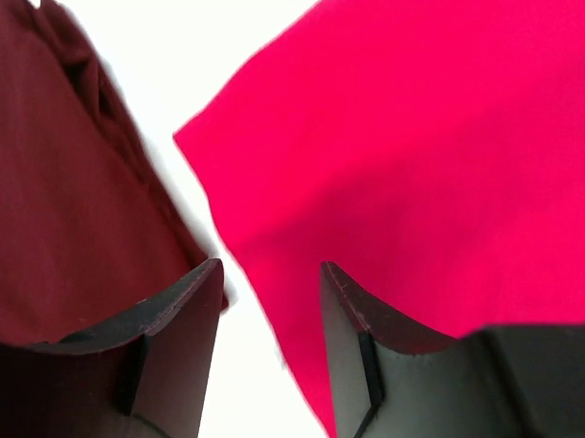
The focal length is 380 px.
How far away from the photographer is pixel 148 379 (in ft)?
0.225

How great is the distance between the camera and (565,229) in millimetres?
178

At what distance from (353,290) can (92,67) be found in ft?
0.635

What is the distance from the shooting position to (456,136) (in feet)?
0.606

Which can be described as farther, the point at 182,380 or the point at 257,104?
the point at 257,104

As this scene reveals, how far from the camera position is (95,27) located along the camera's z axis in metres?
0.218

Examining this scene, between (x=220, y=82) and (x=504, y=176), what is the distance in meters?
0.154

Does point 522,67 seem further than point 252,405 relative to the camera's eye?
No

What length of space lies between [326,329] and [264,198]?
0.316 ft

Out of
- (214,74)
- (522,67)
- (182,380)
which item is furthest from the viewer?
(214,74)

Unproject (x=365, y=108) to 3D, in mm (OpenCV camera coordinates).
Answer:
(37, -56, 191)

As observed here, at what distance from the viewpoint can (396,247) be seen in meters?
0.194

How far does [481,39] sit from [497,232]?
0.304ft

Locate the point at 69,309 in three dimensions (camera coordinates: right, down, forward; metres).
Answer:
(-0.117, 0.048, 0.192)

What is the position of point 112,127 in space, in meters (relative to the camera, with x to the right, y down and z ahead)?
(-0.099, -0.050, 0.203)

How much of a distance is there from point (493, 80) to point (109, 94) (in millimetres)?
203

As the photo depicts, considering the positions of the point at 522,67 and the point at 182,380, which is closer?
the point at 182,380

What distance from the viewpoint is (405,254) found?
0.194m

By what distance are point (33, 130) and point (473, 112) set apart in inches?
8.73

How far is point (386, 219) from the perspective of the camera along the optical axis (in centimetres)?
19.4

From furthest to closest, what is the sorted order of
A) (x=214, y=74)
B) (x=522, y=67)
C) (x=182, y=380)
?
(x=214, y=74)
(x=522, y=67)
(x=182, y=380)

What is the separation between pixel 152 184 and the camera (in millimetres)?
210

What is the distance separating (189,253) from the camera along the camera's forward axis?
0.658ft
